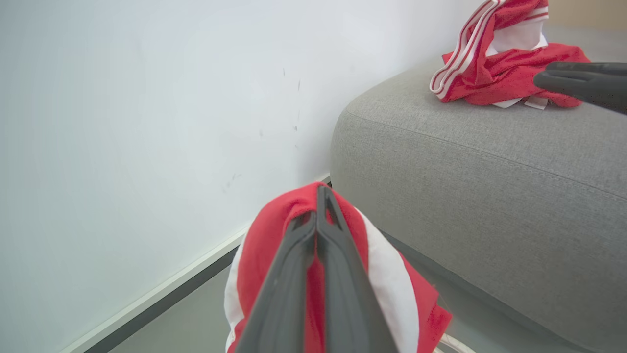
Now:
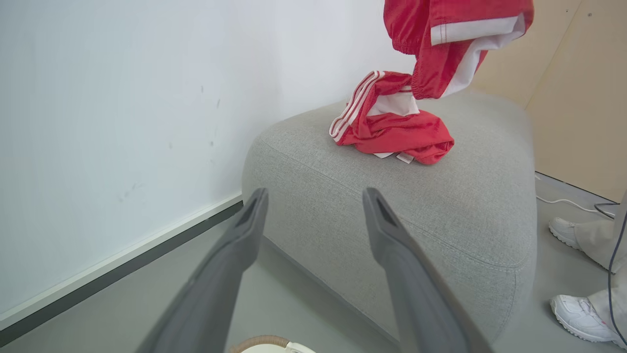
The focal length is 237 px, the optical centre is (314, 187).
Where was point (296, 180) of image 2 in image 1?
[398, 148]
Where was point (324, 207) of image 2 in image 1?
[439, 174]
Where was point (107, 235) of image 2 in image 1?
[212, 225]
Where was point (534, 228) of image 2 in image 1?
out of view
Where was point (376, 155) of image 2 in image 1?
[497, 105]
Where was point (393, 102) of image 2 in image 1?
[513, 35]
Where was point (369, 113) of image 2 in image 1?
[487, 53]
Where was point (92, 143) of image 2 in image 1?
[194, 137]
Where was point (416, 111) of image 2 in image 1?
[544, 43]
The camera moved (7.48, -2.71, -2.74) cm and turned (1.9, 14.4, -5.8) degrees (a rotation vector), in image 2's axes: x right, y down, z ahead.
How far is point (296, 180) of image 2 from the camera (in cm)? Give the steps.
Same point in image 1: (398, 148)
Lens distortion: small
Corrected for the turn = (398, 148) rotated by (-1.9, -14.4, 5.8) degrees = (338, 163)
Parallax in x = 338 - 296 = 42 px
Pixels from centre = 338 - 314 = 24 px
Depth = (focal length * move right - pixels from centre * move ahead) / parallax = (237 * 7.48 - 24 * (-2.74)) / 42 = (1772.76 - (-65.76)) / 42 = 1838.52 / 42 = 43.8 cm
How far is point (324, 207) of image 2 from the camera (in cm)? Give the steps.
Same point in image 1: (439, 174)
Lens distortion: small
Corrected for the turn = (439, 174) rotated by (-1.9, -14.4, 5.8) degrees = (371, 191)
Parallax in x = 371 - 324 = 47 px
Pixels from centre = 371 - 314 = 57 px
Depth = (focal length * move right - pixels from centre * move ahead) / parallax = (237 * 7.48 - 57 * (-2.74)) / 47 = (1772.76 - (-156.18)) / 47 = 1928.94 / 47 = 41.0 cm
